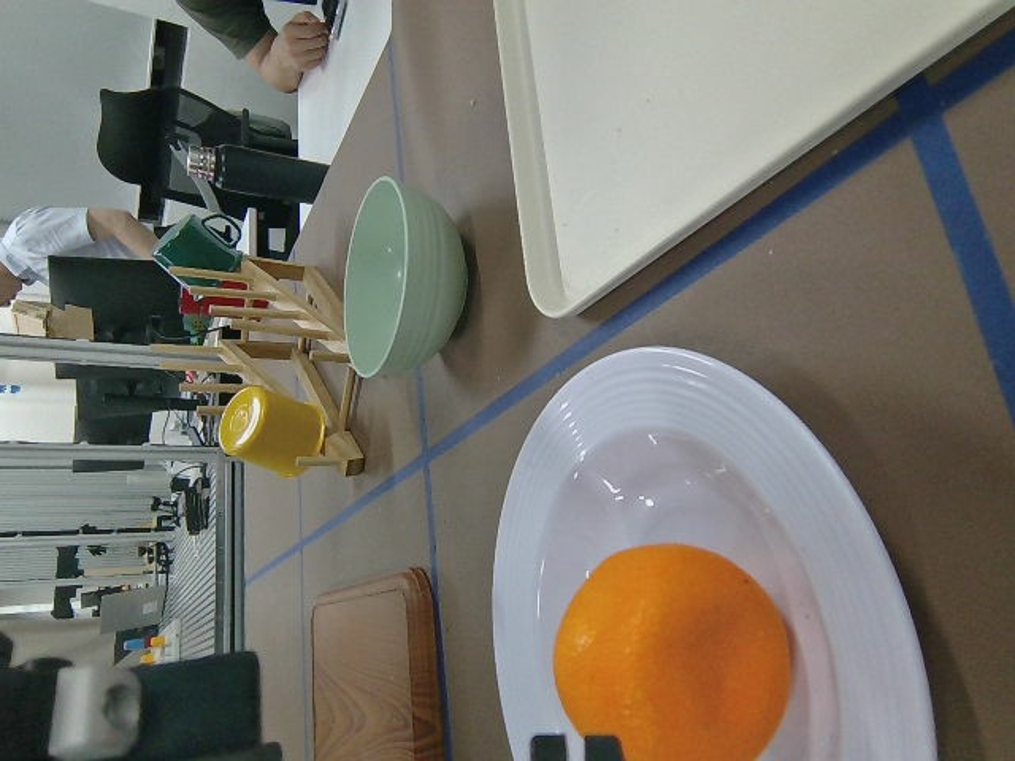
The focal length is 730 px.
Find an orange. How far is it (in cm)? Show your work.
Pixel: (671, 650)
Endpoints: (554, 652), (789, 652)
Size in pixels = 789 - 554 = 235 px
Actual size ≈ 7.4 cm
Distance = focal length · actual size / size in pixels = 730 · 7.4 / 235 = 23.0 cm
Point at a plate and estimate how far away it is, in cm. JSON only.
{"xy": [660, 444], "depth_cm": 26.6}
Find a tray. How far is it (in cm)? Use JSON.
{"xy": [654, 110], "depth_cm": 31.9}
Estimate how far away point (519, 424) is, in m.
0.42
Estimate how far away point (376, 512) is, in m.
0.63
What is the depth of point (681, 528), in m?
0.27
